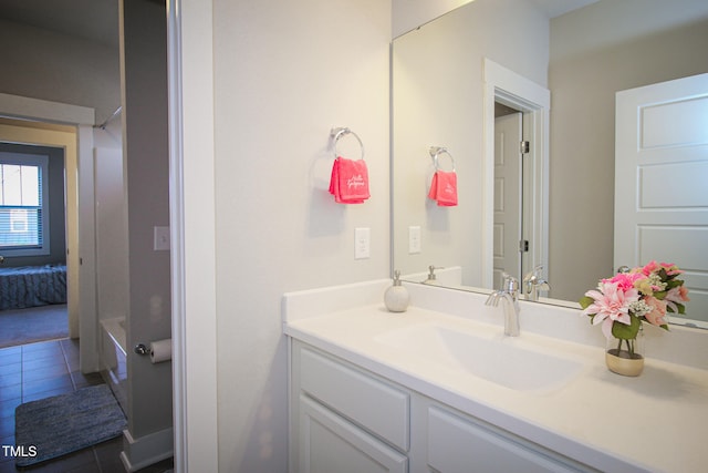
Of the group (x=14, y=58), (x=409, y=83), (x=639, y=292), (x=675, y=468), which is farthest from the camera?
(x=14, y=58)

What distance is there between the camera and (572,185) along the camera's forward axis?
46.0 inches

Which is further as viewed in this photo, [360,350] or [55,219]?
[55,219]

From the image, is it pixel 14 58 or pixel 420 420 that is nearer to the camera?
pixel 420 420

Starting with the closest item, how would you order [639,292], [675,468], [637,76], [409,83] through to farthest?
[675,468] → [639,292] → [637,76] → [409,83]

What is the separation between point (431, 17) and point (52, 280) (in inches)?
238

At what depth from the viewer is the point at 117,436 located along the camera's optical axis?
210 centimetres

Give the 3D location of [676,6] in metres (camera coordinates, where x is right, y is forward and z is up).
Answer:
(0.84, 0.97, 0.60)

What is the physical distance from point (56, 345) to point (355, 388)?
395cm

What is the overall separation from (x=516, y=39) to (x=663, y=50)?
456 mm

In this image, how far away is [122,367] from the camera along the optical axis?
6.96 feet

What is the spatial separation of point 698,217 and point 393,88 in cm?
116

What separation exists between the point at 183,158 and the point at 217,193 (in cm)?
14

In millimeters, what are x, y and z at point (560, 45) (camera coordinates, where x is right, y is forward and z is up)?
(663, 1199, 611)

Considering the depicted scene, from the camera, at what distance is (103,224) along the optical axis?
118 inches

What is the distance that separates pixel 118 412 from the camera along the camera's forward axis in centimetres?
237

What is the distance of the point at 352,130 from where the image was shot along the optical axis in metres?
1.50

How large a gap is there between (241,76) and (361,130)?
52 cm

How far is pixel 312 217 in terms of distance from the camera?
4.57ft

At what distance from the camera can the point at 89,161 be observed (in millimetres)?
2953

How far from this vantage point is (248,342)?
124 centimetres

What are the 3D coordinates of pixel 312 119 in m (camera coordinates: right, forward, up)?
(-0.15, 1.38, 0.43)

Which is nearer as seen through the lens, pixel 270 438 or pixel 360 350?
pixel 360 350
